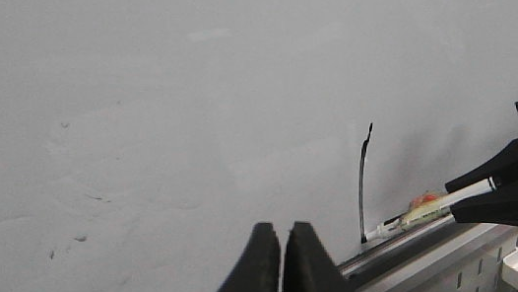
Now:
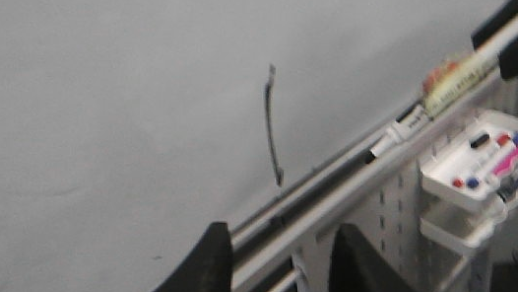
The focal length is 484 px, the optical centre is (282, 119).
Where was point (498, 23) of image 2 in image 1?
moved
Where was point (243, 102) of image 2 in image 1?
[343, 155]
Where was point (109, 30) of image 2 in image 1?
[249, 74]
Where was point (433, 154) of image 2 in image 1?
[517, 244]
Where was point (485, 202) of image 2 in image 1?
out of view
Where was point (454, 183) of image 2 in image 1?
out of view
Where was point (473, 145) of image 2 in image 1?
out of view
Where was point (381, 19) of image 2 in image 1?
[479, 100]
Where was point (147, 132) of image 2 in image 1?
[260, 167]
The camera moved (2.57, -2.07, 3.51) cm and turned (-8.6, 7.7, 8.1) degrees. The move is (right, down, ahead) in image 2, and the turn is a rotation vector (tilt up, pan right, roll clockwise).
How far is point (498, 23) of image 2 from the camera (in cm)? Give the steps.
Same point in image 1: it moved, so can't triangulate
Estimated depth ≈ 27.2 cm
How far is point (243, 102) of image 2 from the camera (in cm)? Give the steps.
Same point in image 1: (343, 155)
Lens distortion: small
Without the rotation = (343, 155) rotated by (8.6, -7.7, -8.1) degrees = (277, 78)
Disparity in x = 277 − 243 = 34 px
Pixels from centre = 277 − 282 = -5 px
Depth = (focal length × move right − pixels from centre × move ahead) / disparity = (484 × 2.57 − (-5) × 3.51) / 34 = (1243.88 − (-17.55)) / 34 = 1261.43 / 34 = 37.1 cm
